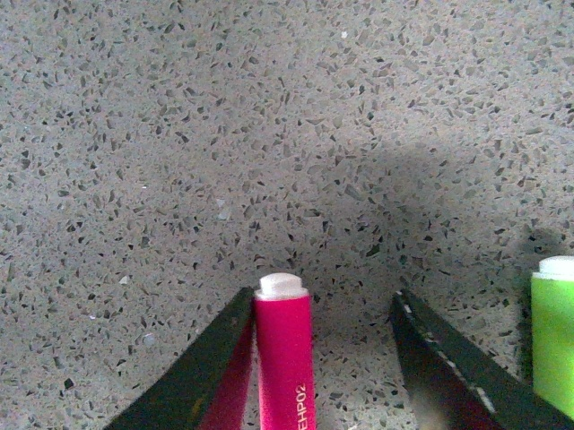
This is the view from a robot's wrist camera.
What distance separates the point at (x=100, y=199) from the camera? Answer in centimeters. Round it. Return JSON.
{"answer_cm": 12}

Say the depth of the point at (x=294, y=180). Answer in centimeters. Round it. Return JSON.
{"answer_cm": 11}

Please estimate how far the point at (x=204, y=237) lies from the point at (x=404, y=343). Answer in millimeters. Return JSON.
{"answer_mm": 65}

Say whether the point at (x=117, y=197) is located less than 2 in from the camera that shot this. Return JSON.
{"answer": false}

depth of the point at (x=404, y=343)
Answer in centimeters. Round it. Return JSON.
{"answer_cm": 9}

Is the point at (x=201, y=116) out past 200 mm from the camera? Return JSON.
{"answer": false}

